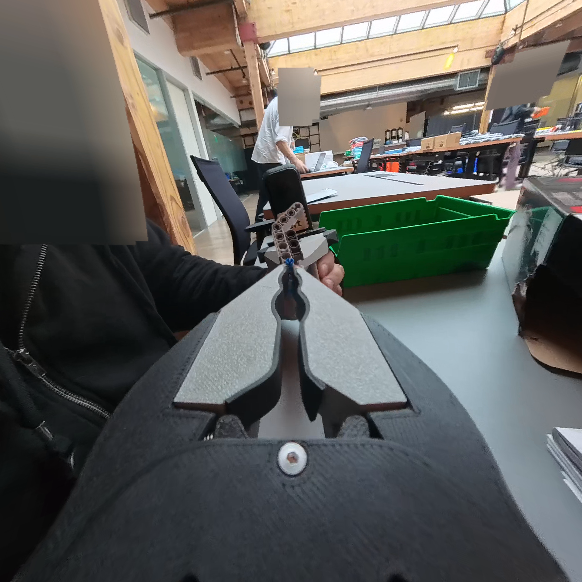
**Are the camera and pixel column 171, row 146 separated by more than 9 m? Write 1 for yes and 0 for no.**
0

**Are the camera and pixel column 447, row 138 separated by more than 1.5 m? Write 1 for yes and 0 for no.**
1

**Are the camera and pixel column 542, row 22 separated by more than 10 m? Write 1 for yes and 0 for no.**
0

**Are the camera and pixel column 257, row 151 separated by more than 6 m? Write 1 for yes and 0 for no.**
0

**Are the camera and pixel column 505, row 134 separated by more than 1 m? Write 1 for yes and 0 for no.**
1

**Are the camera and pixel column 12, row 419 separated by more than 0.3 m? Write 1 for yes and 0 for no.**
0

**What is the depth value of pixel column 78, row 337?**
0.23 m.

